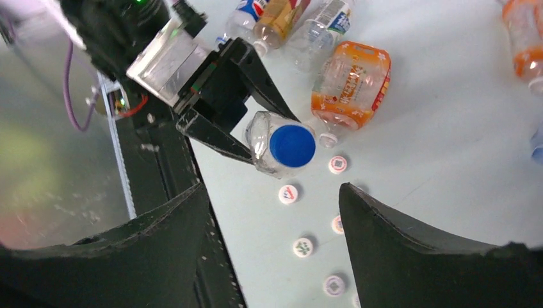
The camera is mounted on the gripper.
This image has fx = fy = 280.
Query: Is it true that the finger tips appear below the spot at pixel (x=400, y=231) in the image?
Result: Nope
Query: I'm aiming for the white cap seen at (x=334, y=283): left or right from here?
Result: Right
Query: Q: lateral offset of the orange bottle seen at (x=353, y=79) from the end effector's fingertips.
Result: 140 millimeters right
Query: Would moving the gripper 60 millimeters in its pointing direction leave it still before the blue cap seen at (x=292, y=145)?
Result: Nope
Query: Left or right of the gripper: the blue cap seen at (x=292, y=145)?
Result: Right
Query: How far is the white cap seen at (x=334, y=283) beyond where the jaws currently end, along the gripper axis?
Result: Approx. 28 millimeters
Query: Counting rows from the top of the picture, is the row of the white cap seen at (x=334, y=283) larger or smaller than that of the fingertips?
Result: Larger
